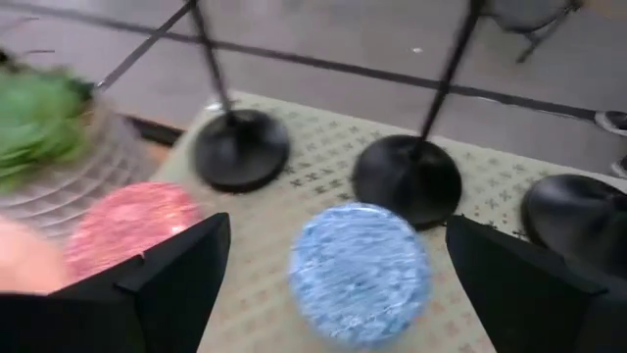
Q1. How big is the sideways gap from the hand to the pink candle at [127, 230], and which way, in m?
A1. left: 0.098 meters

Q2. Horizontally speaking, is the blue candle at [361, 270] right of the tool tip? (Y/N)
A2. Y

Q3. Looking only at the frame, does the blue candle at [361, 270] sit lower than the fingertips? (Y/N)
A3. Y

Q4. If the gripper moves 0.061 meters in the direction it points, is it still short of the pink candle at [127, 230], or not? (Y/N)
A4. N

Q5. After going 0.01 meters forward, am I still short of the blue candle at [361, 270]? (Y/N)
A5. Y

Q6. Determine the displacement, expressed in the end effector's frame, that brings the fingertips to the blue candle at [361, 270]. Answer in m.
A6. right: 0.011 meters, down: 0.033 meters, forward: 0.020 meters

